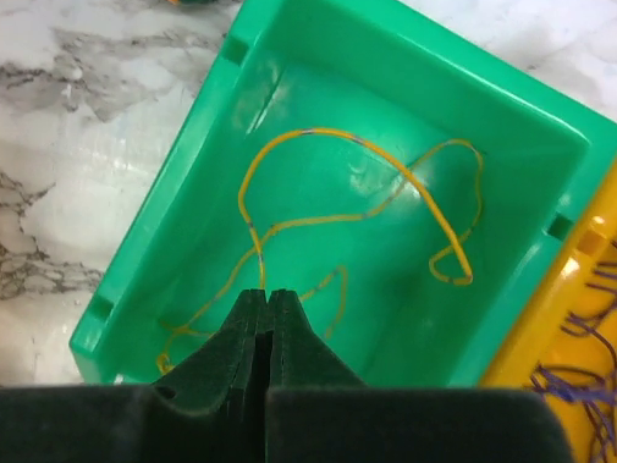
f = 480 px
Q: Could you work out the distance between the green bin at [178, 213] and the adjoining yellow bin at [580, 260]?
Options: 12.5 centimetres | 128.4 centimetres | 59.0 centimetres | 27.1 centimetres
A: 12.5 centimetres
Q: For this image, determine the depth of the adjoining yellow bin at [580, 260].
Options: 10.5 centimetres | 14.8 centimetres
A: 14.8 centimetres
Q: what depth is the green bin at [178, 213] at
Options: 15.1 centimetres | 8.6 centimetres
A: 15.1 centimetres
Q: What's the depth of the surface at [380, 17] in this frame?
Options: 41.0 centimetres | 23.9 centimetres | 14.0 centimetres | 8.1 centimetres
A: 14.0 centimetres
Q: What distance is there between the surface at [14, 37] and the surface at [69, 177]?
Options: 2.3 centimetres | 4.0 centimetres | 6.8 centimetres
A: 6.8 centimetres
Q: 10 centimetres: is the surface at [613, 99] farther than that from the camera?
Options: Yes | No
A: Yes
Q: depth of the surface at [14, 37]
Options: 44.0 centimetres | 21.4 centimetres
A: 21.4 centimetres
